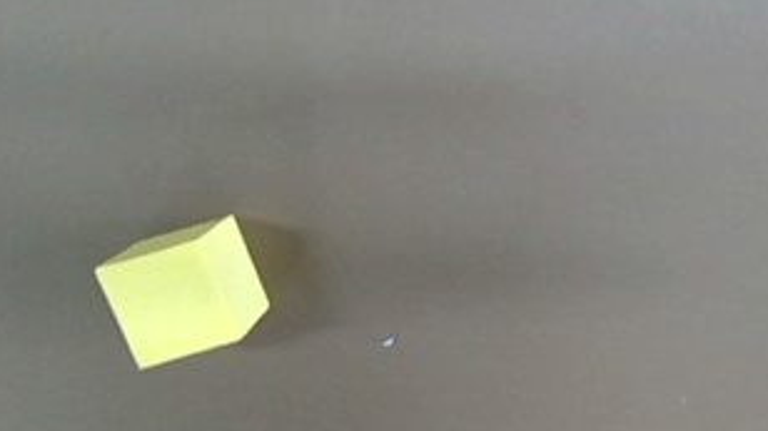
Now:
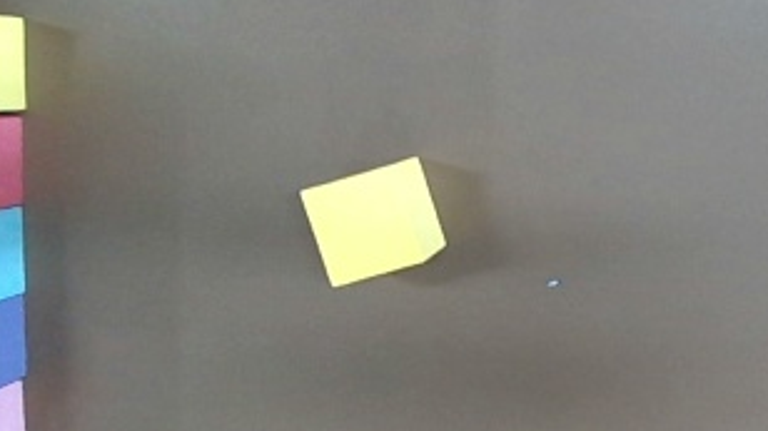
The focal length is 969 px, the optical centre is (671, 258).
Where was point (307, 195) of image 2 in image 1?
[103, 272]
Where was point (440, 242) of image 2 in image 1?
[262, 306]
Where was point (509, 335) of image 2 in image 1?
[344, 396]
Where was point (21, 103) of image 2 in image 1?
out of view
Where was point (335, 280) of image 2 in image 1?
[142, 361]
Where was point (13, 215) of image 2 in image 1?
out of view
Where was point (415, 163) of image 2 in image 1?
[230, 221]
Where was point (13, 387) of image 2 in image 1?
out of view
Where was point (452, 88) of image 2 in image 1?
[266, 142]
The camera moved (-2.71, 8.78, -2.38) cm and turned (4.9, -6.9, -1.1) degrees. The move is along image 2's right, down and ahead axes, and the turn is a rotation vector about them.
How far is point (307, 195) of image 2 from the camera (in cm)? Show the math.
Match in image 1: (103, 272)
Lens distortion: small
With the camera's turn undone = (103, 272) rotated by (-4.9, 6.9, 1.1) degrees = (247, 343)
Parallax in y = 343 - 195 = 148 px
Pixels from centre = 343 - 258 = 85 px
Depth = (focal length × move down - pixels from centre × move ahead) / parallax = (969 × 8.78 - 85 × (-2.38)) / 148 = (8507.82 - (-202.3)) / 148 = 8710.12 / 148 = 58.9 cm
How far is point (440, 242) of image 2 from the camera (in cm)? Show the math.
Match in image 1: (262, 306)
Lens distortion: small
With the camera's turn undone = (262, 306) rotated by (-4.9, 6.9, 1.1) degrees = (389, 379)
Parallax in y = 379 - 242 = 137 px
Pixels from centre = 379 - 258 = 121 px
Depth = (focal length × move down - pixels from centre × move ahead) / parallax = (969 × 8.78 - 121 × (-2.38)) / 137 = (8507.82 - (-287.98)) / 137 = 8795.8 / 137 = 64.2 cm
